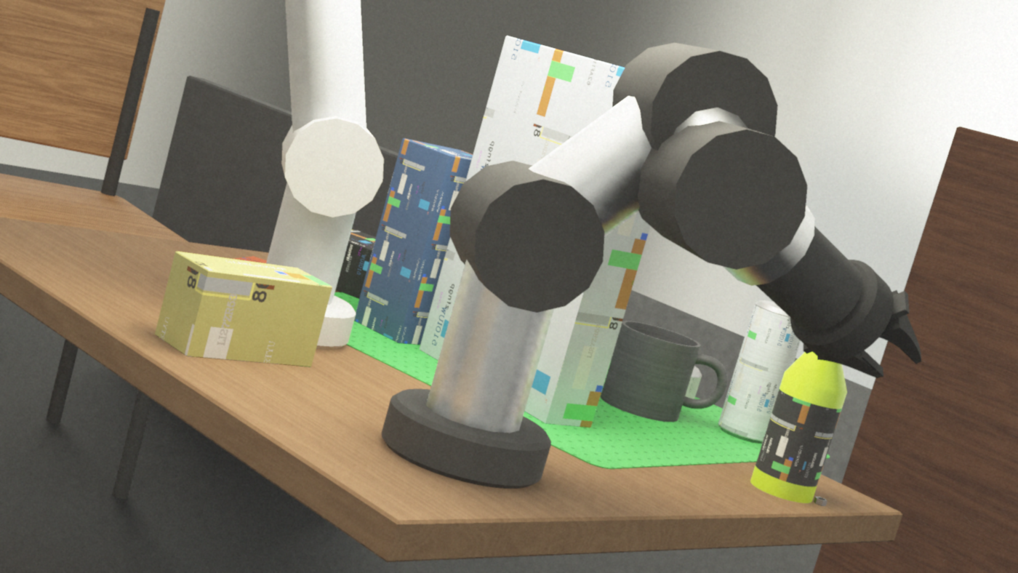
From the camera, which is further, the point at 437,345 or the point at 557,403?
the point at 437,345

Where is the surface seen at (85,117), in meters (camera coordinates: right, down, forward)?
(-0.788, -0.315, 2.887)

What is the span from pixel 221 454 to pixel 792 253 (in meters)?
2.184

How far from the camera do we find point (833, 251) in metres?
1.135

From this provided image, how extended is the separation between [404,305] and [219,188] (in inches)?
76.57

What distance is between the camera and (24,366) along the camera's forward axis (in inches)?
131.14

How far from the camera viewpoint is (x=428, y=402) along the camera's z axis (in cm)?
115.0

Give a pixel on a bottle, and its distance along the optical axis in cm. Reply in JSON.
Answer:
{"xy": [800, 429], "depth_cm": 132.2}

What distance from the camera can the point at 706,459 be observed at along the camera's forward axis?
4.560 feet

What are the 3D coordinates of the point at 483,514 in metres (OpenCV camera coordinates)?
(-0.017, 0.154, 1.047)

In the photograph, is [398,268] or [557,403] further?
[398,268]

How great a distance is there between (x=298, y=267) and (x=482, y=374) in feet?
1.074

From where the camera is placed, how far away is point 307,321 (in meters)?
1.305

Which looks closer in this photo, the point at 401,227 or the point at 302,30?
the point at 302,30

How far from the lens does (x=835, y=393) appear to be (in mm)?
1320

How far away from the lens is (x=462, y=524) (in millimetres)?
1022

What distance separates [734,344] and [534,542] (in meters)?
5.558

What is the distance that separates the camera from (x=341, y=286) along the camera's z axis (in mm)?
1694
